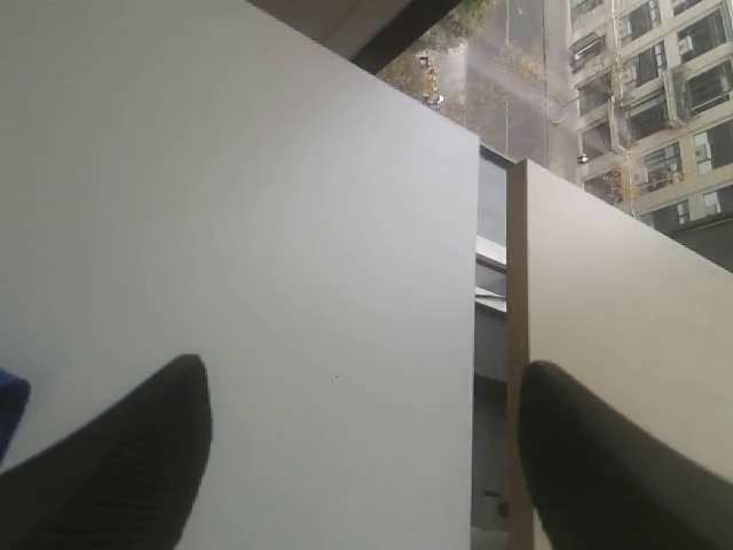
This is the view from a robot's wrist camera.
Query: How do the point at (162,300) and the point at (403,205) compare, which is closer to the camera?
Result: the point at (162,300)
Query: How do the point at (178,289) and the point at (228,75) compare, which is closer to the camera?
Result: the point at (178,289)
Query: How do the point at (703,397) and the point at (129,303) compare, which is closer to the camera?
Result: the point at (129,303)
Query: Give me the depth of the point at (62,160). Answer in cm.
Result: 27.9 centimetres
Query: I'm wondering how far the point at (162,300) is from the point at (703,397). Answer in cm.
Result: 57.1 centimetres
